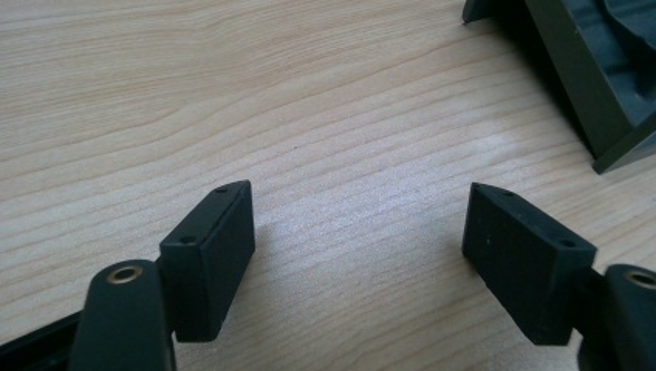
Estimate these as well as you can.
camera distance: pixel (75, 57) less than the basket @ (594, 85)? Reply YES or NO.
NO
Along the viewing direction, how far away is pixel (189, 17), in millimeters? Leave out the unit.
163
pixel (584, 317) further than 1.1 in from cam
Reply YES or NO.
YES
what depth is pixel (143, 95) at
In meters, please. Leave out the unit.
0.138
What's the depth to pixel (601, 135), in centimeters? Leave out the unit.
12.0
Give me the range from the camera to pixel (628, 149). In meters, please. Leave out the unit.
0.109
